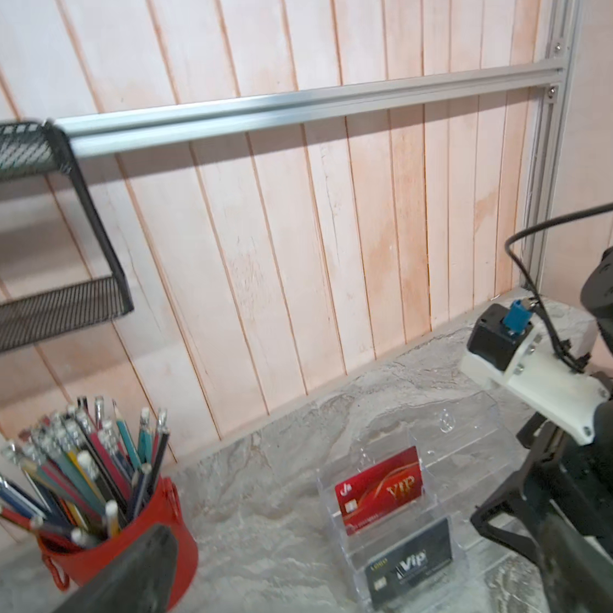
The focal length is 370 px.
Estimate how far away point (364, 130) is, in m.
0.514
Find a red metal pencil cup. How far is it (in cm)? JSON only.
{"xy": [80, 564], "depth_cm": 28.4}
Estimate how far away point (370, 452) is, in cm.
46.6
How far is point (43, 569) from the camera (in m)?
0.391
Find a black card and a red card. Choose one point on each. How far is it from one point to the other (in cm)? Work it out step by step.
Black card: pixel (410, 562), depth: about 32.4 cm
Red card: pixel (381, 489), depth: about 34.3 cm
Offset across the image: about 5.7 cm
Depth offset = 34.3 - 32.4 = 1.9 cm
Total distance = sqrt(offset across the image^2 + depth offset^2) = sqrt(5.7^2 + 1.9^2) = 6.0 cm
